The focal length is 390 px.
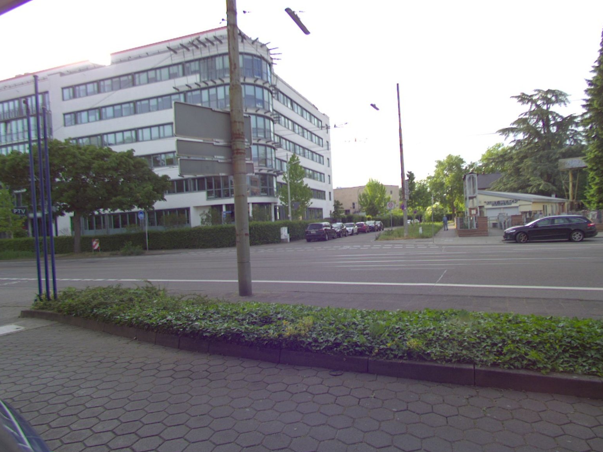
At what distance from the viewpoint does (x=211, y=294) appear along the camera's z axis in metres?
10.3

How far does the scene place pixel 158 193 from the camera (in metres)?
34.5

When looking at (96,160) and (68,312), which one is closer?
(68,312)

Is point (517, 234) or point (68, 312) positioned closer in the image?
point (68, 312)

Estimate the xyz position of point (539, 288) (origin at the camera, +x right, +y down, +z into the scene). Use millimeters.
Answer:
(5489, 1410, 8698)

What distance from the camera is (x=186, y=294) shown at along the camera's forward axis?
1054 cm

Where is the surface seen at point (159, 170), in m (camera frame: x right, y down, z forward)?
(-15.85, -6.05, 44.77)

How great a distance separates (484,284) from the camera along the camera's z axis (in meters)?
9.57

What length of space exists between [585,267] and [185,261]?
64.3 ft

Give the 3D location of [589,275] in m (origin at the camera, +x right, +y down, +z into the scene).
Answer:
(7.51, 1.26, 9.75)

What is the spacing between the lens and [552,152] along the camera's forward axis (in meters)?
67.7

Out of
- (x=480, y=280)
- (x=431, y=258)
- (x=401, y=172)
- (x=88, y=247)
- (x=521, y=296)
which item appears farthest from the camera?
(x=88, y=247)

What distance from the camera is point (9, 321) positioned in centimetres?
791

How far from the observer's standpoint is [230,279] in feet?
44.9

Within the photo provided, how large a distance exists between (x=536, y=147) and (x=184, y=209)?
68817mm

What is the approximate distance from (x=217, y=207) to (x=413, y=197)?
20.8 meters

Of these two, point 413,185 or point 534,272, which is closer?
point 534,272

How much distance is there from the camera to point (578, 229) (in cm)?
2140

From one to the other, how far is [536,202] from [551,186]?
2624 cm

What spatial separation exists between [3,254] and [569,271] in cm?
4225

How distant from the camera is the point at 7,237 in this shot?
49441 millimetres

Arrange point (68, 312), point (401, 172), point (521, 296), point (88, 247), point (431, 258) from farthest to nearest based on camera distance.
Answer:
point (88, 247) → point (401, 172) → point (431, 258) → point (521, 296) → point (68, 312)

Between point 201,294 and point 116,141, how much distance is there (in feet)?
141
